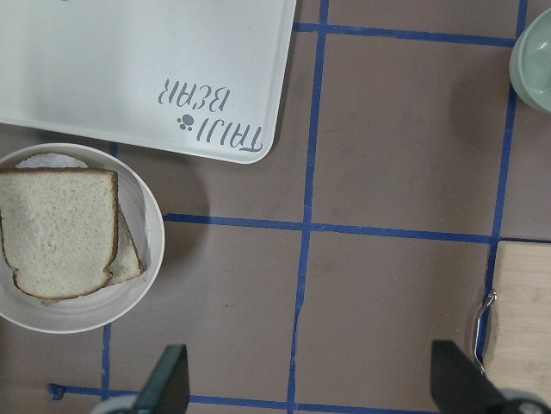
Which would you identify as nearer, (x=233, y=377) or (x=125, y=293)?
(x=125, y=293)

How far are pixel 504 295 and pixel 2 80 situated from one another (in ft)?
2.204

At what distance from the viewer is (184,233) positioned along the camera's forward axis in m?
0.504

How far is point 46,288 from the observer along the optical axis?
0.438 metres

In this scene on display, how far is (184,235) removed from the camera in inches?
19.85

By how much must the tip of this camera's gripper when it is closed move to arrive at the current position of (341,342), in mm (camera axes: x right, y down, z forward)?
(71, 118, 358)

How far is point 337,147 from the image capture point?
0.491 m

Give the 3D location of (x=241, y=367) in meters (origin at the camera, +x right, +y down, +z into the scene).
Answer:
(-0.047, 0.209, 0.522)

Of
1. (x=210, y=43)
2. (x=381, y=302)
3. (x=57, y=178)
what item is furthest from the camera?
(x=381, y=302)

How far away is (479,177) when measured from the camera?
49.3cm

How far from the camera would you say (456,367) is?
12.5cm

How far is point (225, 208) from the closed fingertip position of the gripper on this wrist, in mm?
353

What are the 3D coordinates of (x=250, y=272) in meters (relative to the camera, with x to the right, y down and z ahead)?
(-0.035, 0.084, 0.509)

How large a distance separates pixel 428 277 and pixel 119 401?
431 millimetres

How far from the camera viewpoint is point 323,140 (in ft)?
1.608

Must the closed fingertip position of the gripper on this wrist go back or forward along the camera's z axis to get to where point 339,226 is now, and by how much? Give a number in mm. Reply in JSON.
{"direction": "forward", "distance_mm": 341}

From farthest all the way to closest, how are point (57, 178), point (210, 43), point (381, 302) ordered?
1. point (381, 302)
2. point (210, 43)
3. point (57, 178)

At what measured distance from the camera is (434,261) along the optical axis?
50.5 cm

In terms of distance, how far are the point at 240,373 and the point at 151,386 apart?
0.439 m

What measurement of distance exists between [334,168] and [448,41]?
0.201 metres

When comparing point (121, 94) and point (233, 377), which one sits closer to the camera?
point (121, 94)

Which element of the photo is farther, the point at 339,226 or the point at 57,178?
the point at 339,226

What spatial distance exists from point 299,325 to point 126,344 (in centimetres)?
22.4

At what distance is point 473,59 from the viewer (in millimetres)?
478

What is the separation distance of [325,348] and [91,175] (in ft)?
1.145

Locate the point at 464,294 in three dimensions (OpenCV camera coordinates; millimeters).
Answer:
(238, 111, 509)

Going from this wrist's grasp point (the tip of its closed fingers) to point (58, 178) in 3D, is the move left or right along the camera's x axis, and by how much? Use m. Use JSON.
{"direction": "left", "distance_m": 0.239}
